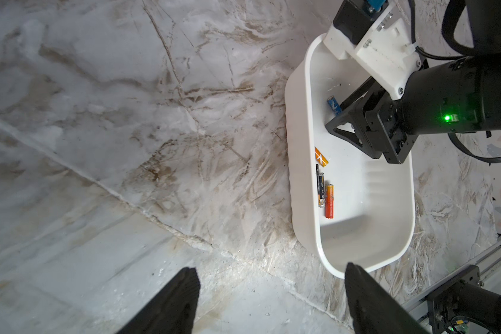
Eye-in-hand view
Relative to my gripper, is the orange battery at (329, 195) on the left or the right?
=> Right.
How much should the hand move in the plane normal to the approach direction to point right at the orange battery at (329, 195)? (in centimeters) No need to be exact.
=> 8 cm to the right / 7 cm down.
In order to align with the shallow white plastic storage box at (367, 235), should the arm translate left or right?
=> Right.
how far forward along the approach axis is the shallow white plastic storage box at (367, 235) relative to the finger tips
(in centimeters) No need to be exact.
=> ~15 cm.
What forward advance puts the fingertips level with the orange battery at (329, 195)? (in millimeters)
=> ~162 mm.
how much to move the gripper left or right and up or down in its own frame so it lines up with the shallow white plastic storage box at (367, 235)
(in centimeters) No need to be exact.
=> 14 cm to the right / 13 cm down.
